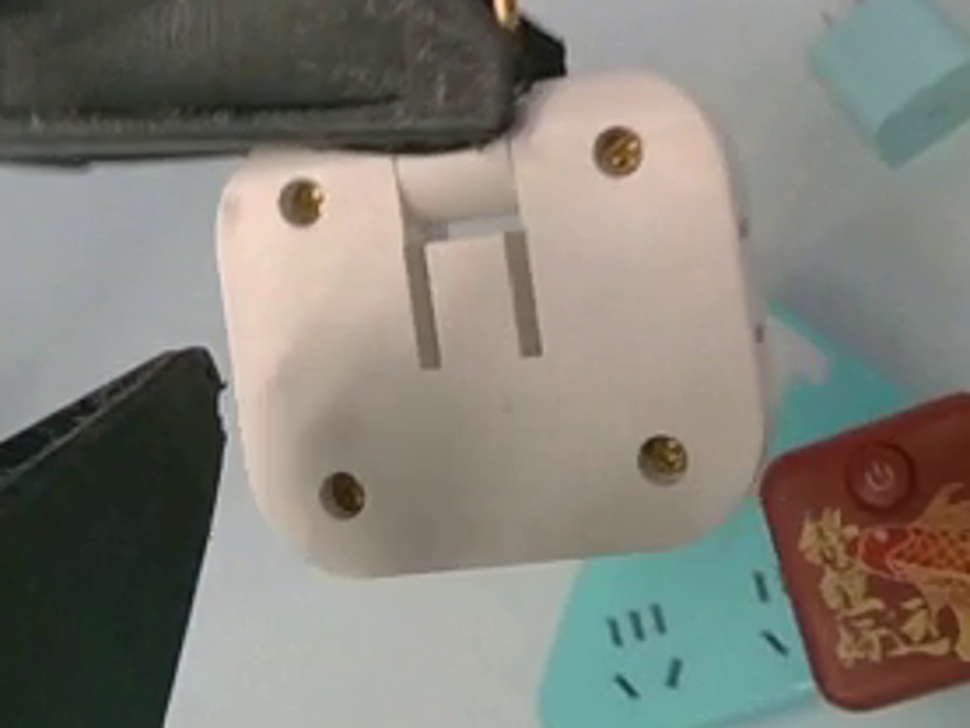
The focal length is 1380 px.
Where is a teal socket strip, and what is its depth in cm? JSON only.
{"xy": [667, 656], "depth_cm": 35.4}
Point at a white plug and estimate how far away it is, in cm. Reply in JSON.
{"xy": [485, 316], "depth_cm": 16.2}
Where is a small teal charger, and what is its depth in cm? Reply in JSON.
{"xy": [901, 68], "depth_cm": 41.8}
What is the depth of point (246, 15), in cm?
16.2
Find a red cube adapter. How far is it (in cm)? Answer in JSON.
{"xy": [912, 551], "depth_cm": 28.3}
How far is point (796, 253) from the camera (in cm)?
43.4
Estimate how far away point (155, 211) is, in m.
0.568
